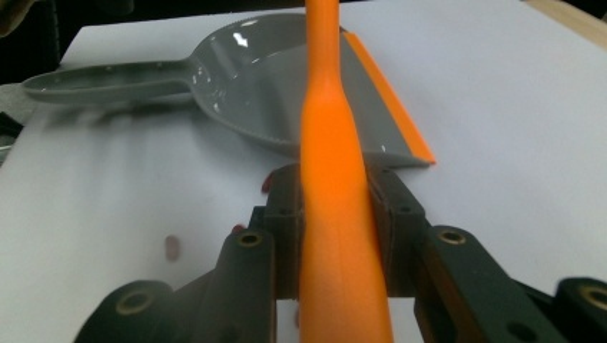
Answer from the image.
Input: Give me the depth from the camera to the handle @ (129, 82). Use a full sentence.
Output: The handle @ (129, 82) appears at a camera distance of 20.5 centimetres.
